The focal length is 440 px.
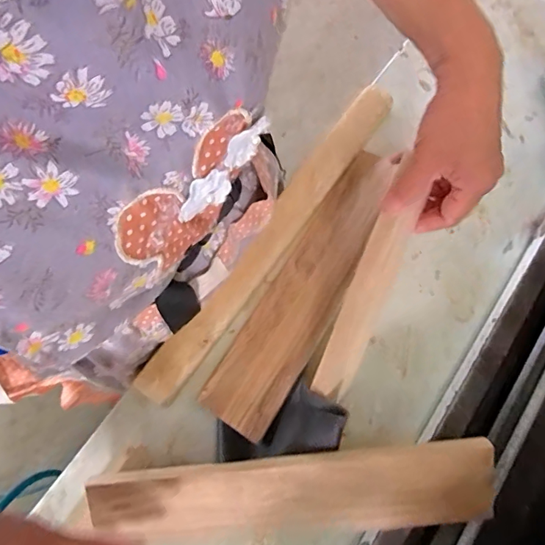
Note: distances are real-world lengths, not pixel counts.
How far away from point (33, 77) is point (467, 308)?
428mm

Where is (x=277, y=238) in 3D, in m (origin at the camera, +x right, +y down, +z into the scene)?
(0.004, -0.034, 0.438)

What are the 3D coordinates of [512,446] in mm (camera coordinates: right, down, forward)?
(209, 151, 403)

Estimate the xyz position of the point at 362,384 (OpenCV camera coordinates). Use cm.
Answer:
(8.6, 10.7, 43.5)

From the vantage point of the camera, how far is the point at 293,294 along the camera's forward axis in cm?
43.2

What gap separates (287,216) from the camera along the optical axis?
17.46 inches

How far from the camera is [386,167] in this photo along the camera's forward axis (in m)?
0.461

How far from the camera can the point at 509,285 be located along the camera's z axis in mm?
447

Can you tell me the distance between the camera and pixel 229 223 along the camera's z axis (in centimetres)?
35.3

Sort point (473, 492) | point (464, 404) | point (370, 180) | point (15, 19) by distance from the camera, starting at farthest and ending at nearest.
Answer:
point (370, 180) > point (464, 404) > point (473, 492) > point (15, 19)

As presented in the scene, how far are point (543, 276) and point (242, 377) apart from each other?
31.3 centimetres

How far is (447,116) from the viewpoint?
1.045ft

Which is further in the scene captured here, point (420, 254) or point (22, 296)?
point (420, 254)

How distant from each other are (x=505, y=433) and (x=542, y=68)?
441 millimetres

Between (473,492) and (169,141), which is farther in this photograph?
(473,492)

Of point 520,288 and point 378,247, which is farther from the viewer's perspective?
point 520,288

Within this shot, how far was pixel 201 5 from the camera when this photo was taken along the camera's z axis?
167 mm

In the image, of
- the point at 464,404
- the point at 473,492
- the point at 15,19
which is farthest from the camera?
the point at 464,404

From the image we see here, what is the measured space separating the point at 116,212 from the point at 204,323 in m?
0.238

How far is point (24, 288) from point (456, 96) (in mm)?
298

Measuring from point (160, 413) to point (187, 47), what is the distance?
345mm

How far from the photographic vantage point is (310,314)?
0.417m

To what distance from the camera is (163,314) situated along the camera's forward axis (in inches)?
13.70
